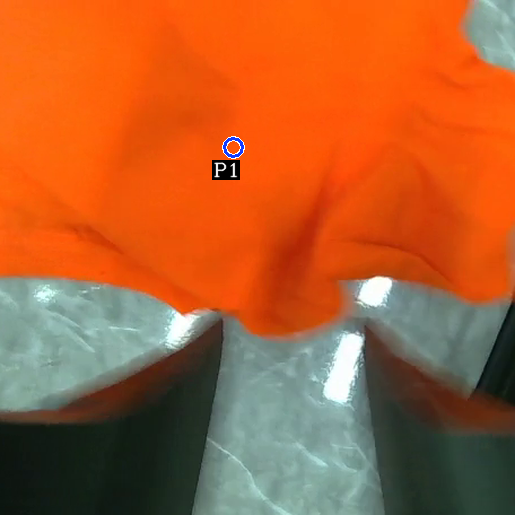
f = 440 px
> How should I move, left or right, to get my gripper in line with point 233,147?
left
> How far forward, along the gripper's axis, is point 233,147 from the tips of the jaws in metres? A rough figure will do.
about 0.14 meters
